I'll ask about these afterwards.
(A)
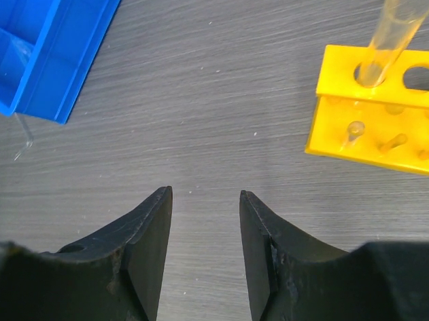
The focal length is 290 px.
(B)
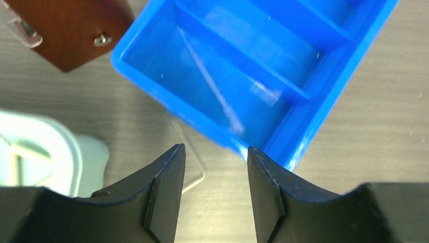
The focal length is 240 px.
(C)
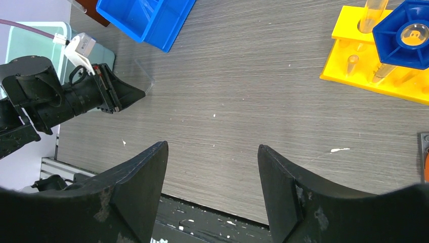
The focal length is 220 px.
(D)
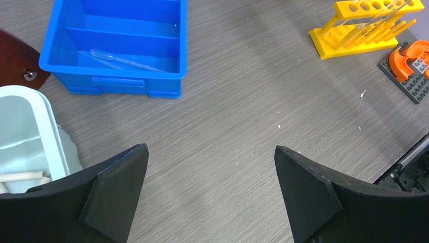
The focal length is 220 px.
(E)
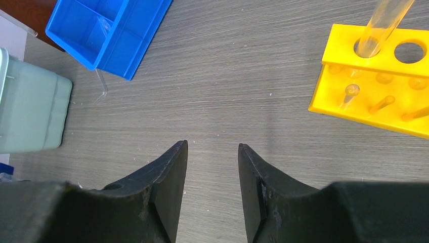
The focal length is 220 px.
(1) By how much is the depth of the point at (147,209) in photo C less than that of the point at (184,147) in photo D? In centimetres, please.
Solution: 27.1
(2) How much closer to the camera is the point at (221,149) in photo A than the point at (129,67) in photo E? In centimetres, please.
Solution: 8.1
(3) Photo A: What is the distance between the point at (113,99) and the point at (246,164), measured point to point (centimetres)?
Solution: 21.0
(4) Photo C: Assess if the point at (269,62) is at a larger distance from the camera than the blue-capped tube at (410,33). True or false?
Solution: True.
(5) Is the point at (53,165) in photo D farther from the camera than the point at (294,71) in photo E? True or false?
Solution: False.
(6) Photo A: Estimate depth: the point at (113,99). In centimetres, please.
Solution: 40.6
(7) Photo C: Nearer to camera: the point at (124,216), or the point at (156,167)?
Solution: point at (124,216)
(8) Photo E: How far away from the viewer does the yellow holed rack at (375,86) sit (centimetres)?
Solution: 25.9
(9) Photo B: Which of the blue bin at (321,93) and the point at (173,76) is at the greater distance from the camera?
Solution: point at (173,76)
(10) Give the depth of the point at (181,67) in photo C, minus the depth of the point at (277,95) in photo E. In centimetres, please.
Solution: 18.3
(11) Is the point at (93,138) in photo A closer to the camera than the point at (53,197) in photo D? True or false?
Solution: False.
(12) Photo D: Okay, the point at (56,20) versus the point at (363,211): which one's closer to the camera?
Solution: point at (363,211)
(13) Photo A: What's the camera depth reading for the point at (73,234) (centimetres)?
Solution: 41.0
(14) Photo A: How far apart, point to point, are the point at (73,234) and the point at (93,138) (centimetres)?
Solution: 14.0
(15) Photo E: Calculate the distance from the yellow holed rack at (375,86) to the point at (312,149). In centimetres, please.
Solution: 10.6
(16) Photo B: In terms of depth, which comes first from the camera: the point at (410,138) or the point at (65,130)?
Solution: point at (65,130)
